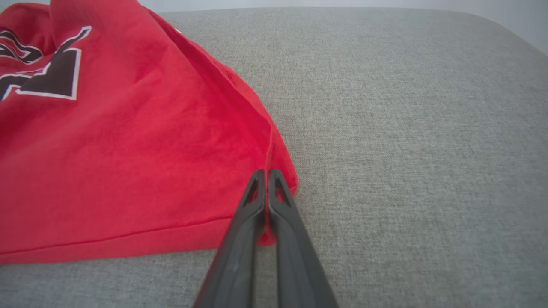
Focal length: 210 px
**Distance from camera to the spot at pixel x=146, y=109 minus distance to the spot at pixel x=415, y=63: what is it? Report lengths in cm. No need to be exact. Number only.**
-5

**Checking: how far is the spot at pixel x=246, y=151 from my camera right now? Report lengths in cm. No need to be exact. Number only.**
12

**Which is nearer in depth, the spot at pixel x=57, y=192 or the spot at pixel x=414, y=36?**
spot at pixel x=57, y=192

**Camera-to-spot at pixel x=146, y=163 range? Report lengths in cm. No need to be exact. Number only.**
11

